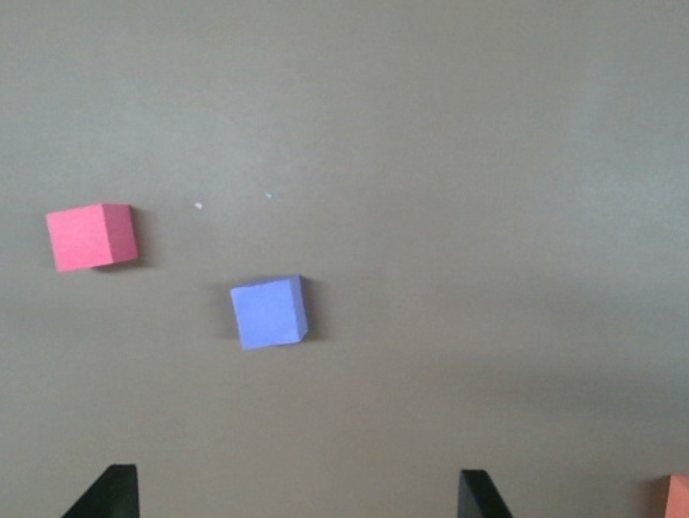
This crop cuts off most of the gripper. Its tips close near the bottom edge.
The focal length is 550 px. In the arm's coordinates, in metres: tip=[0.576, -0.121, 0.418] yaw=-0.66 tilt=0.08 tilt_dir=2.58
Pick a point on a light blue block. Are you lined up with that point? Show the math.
Light blue block: at (270, 318)
Going straight down, the gripper lands at: (355, 310)
Gap right in the picture ≈ -0.082 m
Gap up in the picture ≈ 0.000 m
Picture right, in the arm's axes = (cos(yaw), sin(yaw)) = (cos(-0.66), sin(-0.66)) = (0.790, -0.613)
Picture up, in the arm's axes = (-sin(yaw), cos(yaw)) = (0.613, 0.790)
Move = gap right × picture right + gap up × picture up = -0.082 × (0.790, -0.613) + 0.000 × (0.613, 0.790) = (-0.065, 0.050) m
New position = tip + move = (0.576, -0.121) + (-0.065, 0.050) = (0.511, -0.071) m
Length of the move = √((-0.065)² + 0.050²) = 0.082 m
Lined up (within 0.02 m)? 0.082 ≥ 0.02, so no
